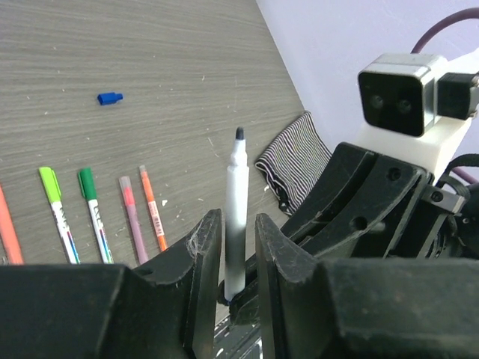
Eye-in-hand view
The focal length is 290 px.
(1) To check whether a tray fits between them, you run a ruler from the orange pen at pixel [7, 229] toward the orange-and-white pen at pixel [147, 186]. Which way in the picture does it point, left or right?
Solution: right
(2) In this frame rotated by 180 degrees, is the orange-and-white pen at pixel [147, 186] to the right or left of the white-barrelled pen at pixel [238, 170]?
Solution: right
(3) Leaving out the nearer of the blue cap at pixel [105, 99] and the white-barrelled pen at pixel [238, 170] to the camera, is the blue cap at pixel [105, 99] the one left?
Solution: yes
(4) Which half of the frame is the better place to drop a tool that must not touch the blue cap at pixel [105, 99], left or right?
Solution: right
(5) Does the orange pen at pixel [7, 229] fail to be nearer the camera than the white-barrelled pen at pixel [238, 170]?
Solution: yes
(6) Would it be wrong to deny that the white-barrelled pen at pixel [238, 170] is to the right of the orange pen at pixel [7, 229], from the camera's perspective?
Solution: yes
